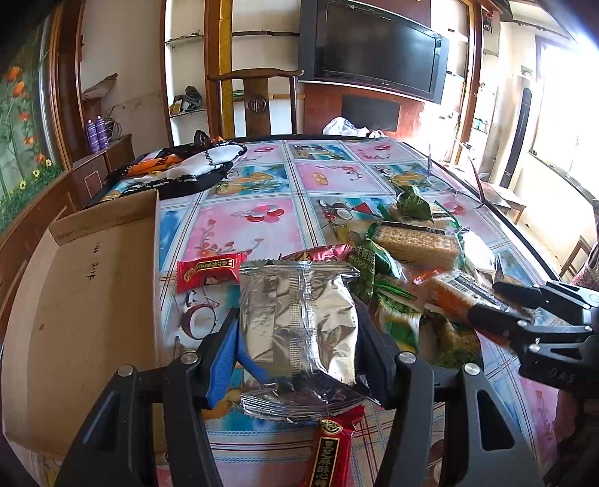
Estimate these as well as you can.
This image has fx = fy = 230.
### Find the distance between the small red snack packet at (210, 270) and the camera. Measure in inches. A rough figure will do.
Around 7 in.

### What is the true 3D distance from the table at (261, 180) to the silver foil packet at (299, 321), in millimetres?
It comes to 310 mm.

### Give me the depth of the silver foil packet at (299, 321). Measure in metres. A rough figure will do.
About 0.10 m.

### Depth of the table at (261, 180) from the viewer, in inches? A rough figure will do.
About 14 in from the camera.

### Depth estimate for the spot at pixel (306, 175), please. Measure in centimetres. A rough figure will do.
I'd say 38 cm.

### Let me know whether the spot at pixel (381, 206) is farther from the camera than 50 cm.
No

